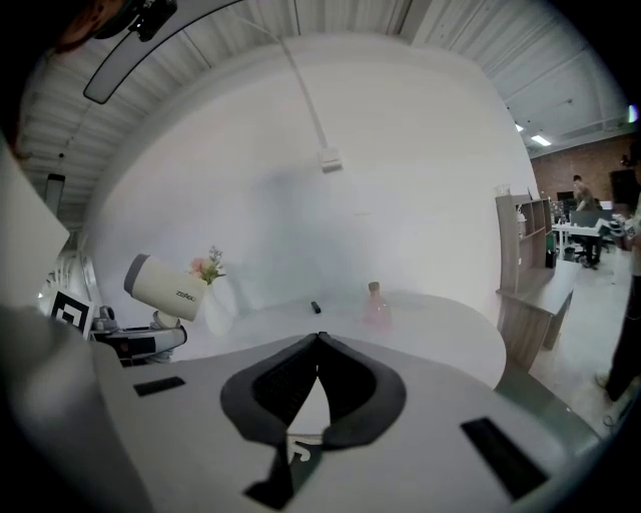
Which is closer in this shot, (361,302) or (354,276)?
(361,302)

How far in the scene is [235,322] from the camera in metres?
0.575

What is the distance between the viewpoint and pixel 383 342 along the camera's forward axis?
1.018 ft

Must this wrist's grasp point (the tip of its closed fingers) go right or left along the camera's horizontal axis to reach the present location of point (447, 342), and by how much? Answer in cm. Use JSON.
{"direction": "right", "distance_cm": 27.0}

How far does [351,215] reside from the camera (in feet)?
2.057

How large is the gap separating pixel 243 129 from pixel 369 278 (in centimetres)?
95.7

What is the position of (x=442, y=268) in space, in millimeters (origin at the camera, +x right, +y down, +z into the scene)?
(605, 53, 636)

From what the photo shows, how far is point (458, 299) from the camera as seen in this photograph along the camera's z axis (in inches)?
25.64

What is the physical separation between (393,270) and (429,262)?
0.644 ft

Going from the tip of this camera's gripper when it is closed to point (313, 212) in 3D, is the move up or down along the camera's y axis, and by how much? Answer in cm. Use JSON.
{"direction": "up", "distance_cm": 24.3}

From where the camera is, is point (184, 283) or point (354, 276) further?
point (354, 276)

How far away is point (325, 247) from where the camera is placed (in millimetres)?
644

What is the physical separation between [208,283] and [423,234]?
0.929 meters

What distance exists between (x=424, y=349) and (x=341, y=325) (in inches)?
9.28

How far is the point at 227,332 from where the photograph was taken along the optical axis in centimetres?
49.8

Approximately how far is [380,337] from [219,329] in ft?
1.841

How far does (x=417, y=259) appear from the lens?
63.6 centimetres

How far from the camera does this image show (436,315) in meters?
0.332

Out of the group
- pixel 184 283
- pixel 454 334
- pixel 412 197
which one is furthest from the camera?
pixel 412 197

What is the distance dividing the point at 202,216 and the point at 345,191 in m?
0.709

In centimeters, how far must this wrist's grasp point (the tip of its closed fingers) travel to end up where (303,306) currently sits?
52.9

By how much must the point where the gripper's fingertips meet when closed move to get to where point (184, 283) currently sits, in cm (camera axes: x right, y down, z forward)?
(-19.2, -1.5, 6.9)

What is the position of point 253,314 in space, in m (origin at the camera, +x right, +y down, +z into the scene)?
(-0.303, 0.257, 0.627)

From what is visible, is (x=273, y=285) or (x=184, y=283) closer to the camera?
(x=184, y=283)

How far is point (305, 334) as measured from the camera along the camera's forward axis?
417 millimetres

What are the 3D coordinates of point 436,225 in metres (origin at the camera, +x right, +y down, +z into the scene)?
(0.553, -0.151, 0.616)

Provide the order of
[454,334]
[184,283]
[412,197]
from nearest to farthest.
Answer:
1. [184,283]
2. [454,334]
3. [412,197]
